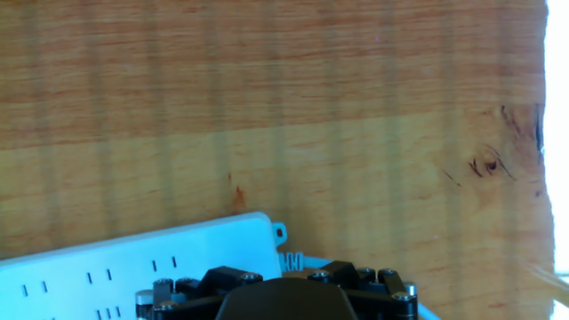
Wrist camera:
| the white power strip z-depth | 25.2 cm |
